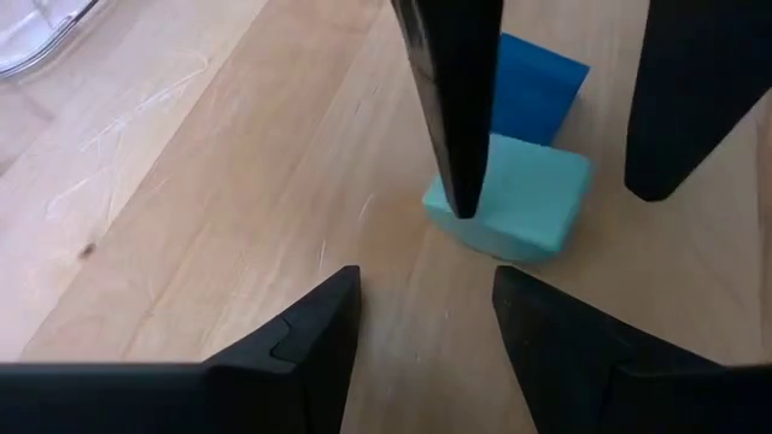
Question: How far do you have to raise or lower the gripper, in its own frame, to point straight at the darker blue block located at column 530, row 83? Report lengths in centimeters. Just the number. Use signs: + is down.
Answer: -5.4

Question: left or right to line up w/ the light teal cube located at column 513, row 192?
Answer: right

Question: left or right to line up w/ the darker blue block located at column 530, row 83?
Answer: right

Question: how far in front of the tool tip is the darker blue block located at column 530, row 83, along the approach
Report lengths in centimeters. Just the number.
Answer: 2.5

